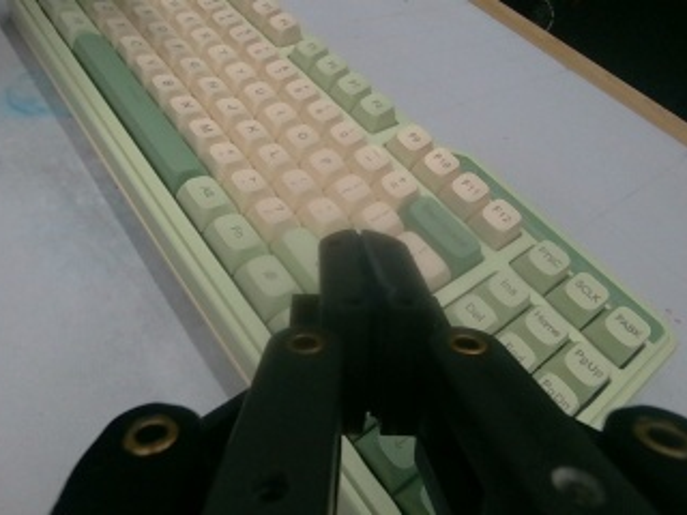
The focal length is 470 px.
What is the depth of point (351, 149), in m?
0.219
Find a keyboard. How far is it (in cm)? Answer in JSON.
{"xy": [262, 153], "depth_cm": 20.9}
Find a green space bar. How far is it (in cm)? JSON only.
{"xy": [172, 157], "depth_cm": 19.9}
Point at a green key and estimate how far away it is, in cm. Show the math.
Pixel: (428, 219)
Edge pixels: (413, 203), (473, 265)
Apparent span = √((473 - 413)² + (265 - 203)²) = 86 px
True span ≈ 3.6 cm
Distance from the camera = focal length × true span / apparent span = 470 × 3.6 / 86 = 19.7 cm
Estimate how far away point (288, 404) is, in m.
0.061
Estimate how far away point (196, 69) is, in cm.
23.8
